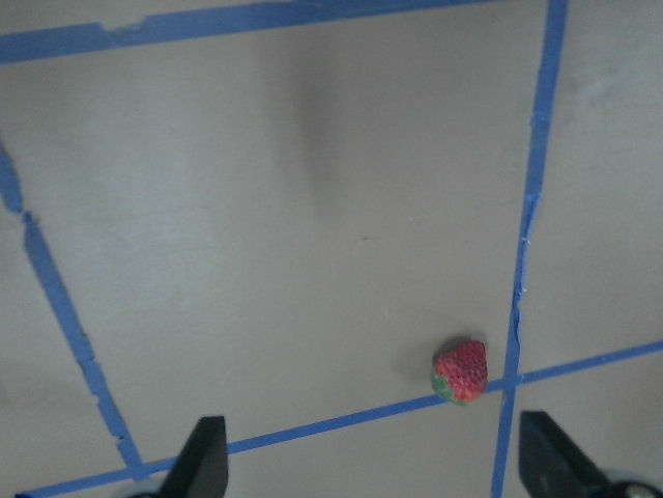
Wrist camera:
- Operator check: the strawberry @ (x=459, y=374) left or right of TCP?
- right
- Depth estimate for the strawberry @ (x=459, y=374), please. (in mm) Roughly is fine.
- 273 mm or so.
